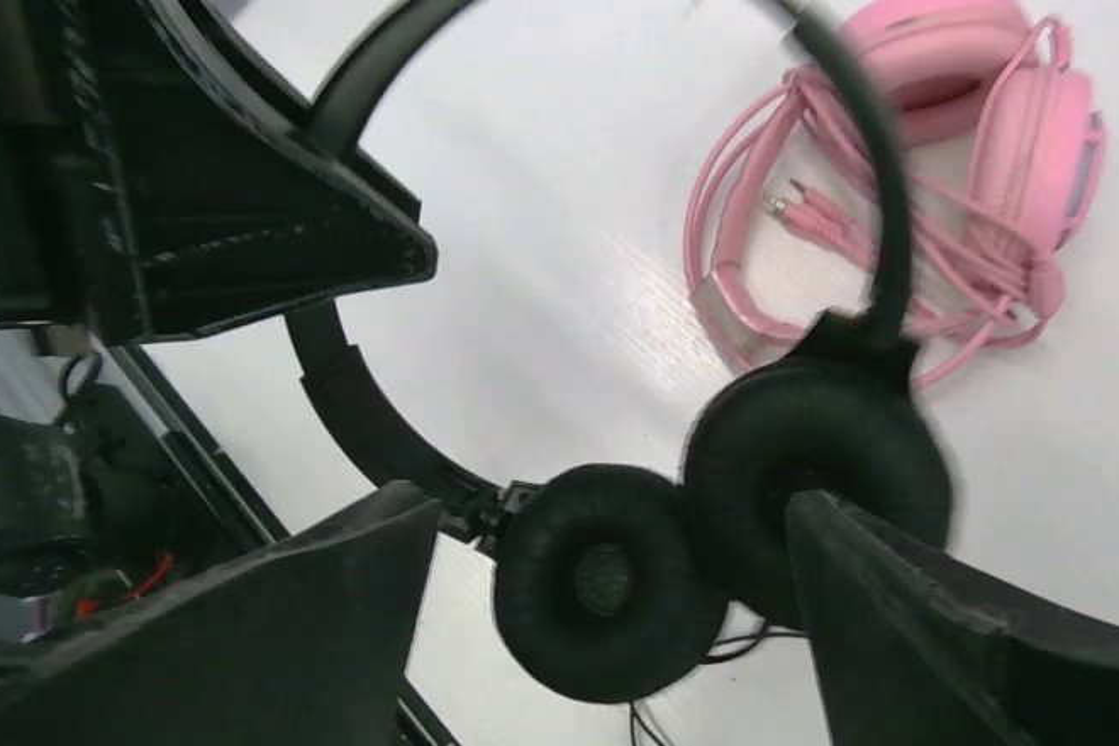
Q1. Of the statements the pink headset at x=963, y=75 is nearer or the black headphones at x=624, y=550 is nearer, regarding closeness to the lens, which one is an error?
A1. the pink headset is nearer

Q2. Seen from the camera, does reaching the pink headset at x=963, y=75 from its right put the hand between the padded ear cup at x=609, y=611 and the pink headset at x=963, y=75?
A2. no

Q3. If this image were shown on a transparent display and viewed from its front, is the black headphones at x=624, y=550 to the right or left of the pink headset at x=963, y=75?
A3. left

